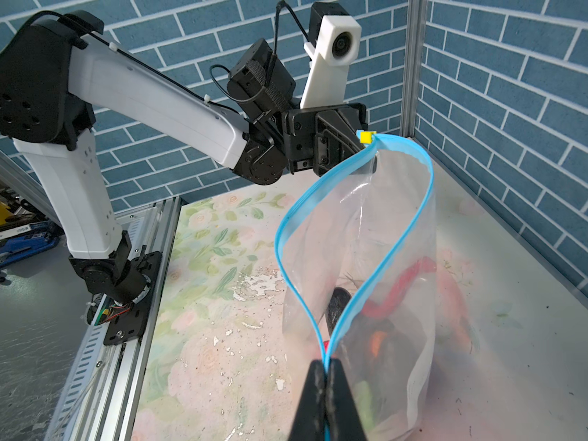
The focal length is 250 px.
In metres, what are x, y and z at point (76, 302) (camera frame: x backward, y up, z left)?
(-0.599, -0.169, 0.469)

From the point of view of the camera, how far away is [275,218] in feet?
2.052

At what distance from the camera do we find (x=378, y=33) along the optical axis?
602mm

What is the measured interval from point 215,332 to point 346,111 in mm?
407

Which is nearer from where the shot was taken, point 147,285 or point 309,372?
point 309,372

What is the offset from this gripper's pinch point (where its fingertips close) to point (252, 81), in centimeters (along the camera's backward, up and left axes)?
(-18.7, 19.3, 5.2)

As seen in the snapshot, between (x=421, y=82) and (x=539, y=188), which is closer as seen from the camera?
(x=539, y=188)

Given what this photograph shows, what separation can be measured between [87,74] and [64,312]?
0.537 meters

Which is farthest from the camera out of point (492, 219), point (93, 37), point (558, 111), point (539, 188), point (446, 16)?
point (446, 16)

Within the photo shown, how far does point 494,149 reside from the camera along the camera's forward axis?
466mm

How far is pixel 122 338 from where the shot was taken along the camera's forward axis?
0.493 meters

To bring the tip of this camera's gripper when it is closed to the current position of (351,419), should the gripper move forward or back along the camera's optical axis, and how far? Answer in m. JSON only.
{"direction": "back", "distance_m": 0.029}

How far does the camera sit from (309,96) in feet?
0.862

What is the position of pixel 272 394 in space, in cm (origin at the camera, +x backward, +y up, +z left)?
(-36.6, -24.2, 3.0)

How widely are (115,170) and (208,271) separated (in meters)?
0.393

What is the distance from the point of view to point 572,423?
251 mm

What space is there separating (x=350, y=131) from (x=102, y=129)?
0.660m

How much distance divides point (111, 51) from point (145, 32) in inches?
14.25

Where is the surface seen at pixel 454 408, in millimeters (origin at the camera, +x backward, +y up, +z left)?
(-294, -231, -211)

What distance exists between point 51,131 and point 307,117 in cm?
25.2

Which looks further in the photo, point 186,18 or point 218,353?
point 186,18

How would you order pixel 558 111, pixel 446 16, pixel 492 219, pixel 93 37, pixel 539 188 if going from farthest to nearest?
pixel 446 16
pixel 492 219
pixel 539 188
pixel 558 111
pixel 93 37

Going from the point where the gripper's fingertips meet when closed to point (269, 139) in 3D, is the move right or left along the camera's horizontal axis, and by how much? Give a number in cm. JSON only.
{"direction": "left", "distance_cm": 3.8}

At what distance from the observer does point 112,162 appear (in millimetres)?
704

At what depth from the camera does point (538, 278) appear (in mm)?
367

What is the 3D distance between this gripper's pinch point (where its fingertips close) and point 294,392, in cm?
32.2

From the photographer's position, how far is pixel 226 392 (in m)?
0.386
